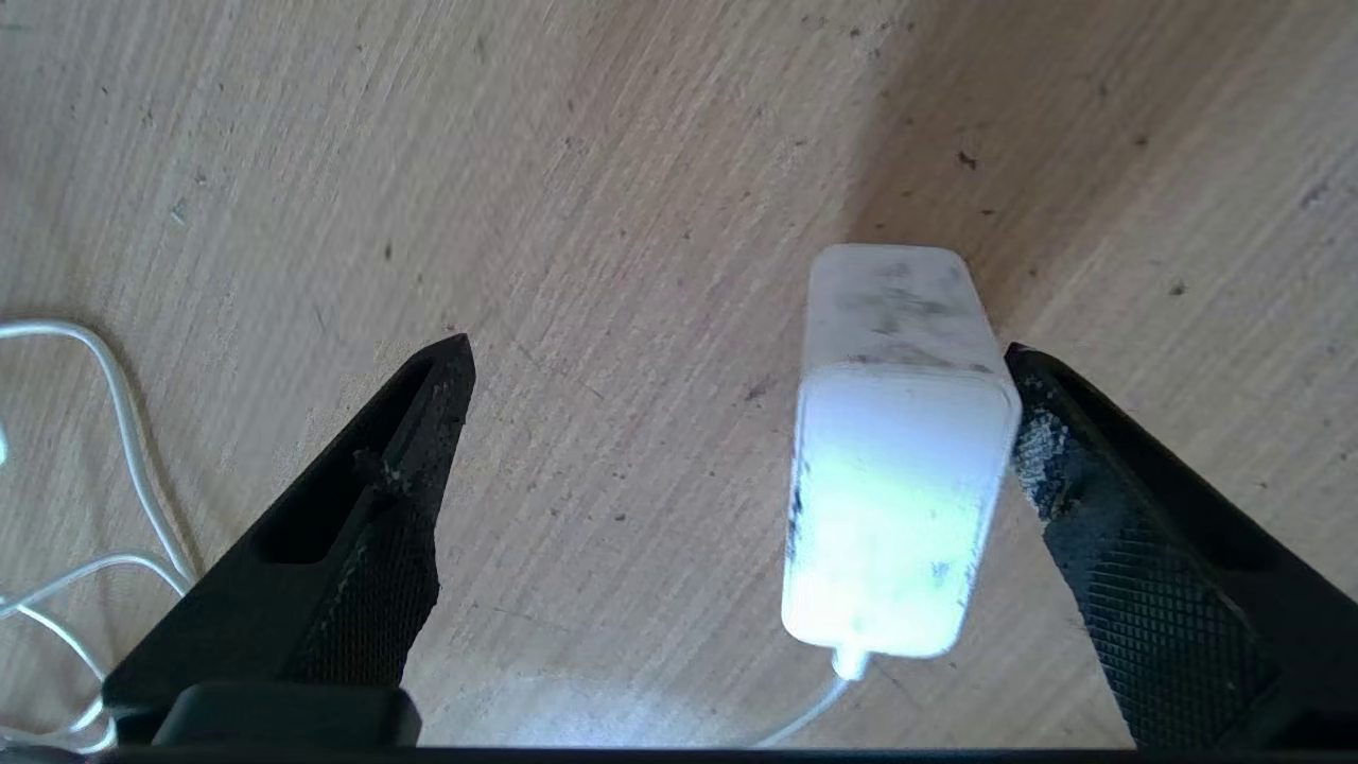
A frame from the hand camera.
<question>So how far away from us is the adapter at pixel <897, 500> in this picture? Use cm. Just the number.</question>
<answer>9.6</answer>
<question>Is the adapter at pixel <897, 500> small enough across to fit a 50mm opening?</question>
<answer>Yes</answer>
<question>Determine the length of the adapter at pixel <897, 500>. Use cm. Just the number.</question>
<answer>6.9</answer>
